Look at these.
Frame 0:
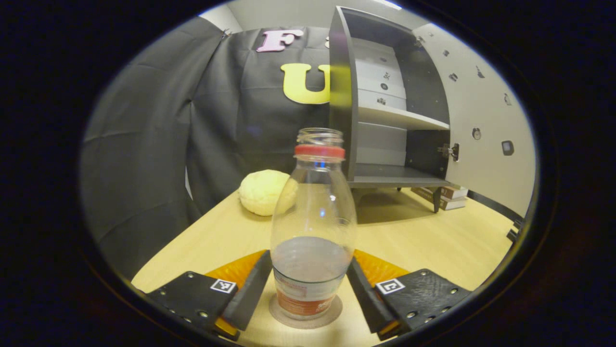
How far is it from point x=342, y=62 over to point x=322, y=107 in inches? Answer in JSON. {"answer_in": 13.6}
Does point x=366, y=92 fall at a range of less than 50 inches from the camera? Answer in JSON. {"answer": true}
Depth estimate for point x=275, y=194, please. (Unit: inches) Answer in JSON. {"answer_in": 15.2}
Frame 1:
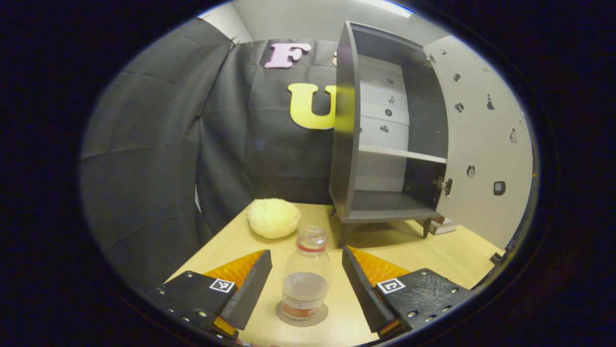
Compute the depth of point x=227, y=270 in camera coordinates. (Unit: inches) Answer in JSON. {"answer_in": 3.5}
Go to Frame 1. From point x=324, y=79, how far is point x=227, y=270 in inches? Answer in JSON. {"answer_in": 39.2}
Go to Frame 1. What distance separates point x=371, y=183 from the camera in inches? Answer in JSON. {"answer_in": 25.9}
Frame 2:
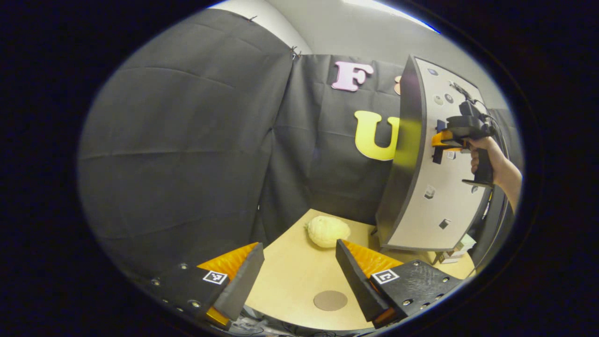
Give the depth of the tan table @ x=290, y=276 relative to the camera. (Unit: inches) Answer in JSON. {"answer_in": 15.4}
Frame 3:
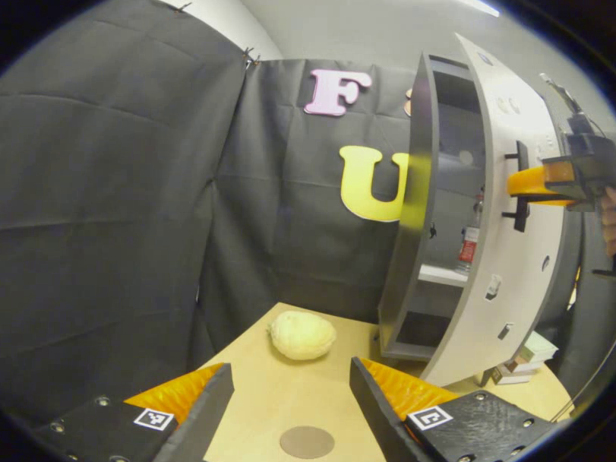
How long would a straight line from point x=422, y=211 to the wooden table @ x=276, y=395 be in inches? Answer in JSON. {"answer_in": 22.1}
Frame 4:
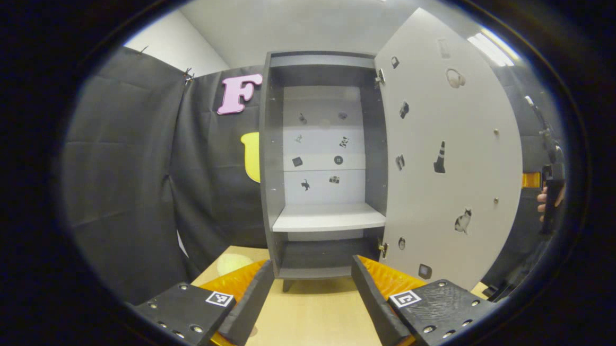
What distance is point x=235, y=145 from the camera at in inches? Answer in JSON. {"answer_in": 34.8}
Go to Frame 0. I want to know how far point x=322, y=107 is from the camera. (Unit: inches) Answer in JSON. {"answer_in": 26.8}
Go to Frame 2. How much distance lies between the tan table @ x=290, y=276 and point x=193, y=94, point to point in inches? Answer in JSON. {"answer_in": 35.2}
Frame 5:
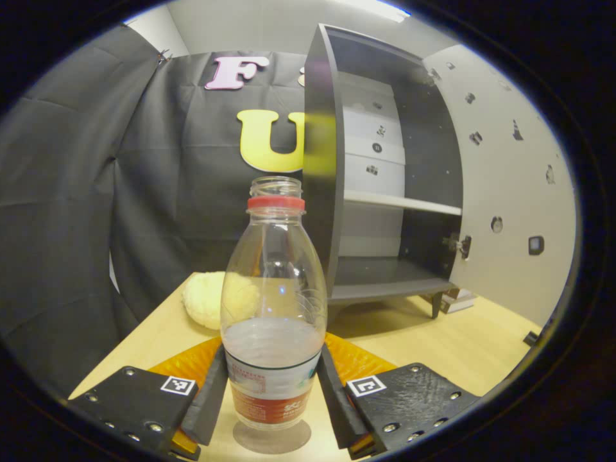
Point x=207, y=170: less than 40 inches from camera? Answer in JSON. {"answer": true}
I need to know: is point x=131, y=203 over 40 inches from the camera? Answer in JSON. {"answer": false}
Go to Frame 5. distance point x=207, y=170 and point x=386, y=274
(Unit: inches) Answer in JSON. {"answer_in": 27.1}
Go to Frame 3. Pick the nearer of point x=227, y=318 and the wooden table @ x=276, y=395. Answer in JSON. {"answer": "wooden table @ x=276, y=395"}
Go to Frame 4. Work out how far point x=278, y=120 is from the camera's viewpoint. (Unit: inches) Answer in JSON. {"answer_in": 24.6}
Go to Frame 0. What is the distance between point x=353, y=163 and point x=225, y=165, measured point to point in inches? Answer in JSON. {"answer_in": 25.1}
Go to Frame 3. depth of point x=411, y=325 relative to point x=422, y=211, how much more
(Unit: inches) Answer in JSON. {"answer_in": 6.4}
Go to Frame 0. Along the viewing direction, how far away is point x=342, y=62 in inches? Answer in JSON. {"answer_in": 13.2}
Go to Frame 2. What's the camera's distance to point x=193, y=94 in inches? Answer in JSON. {"answer_in": 17.5}
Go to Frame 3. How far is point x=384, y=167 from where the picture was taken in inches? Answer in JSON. {"answer_in": 34.9}
